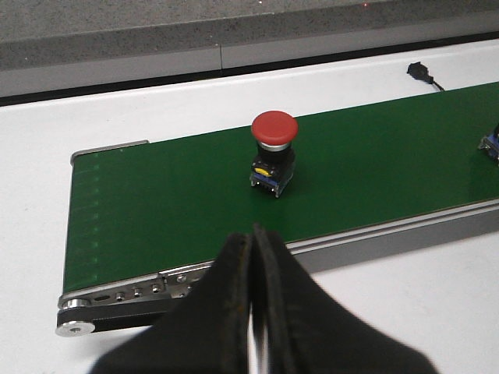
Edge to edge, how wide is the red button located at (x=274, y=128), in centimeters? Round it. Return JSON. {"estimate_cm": 4}
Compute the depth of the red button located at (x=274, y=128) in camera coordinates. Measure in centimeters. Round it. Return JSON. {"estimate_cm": 30}
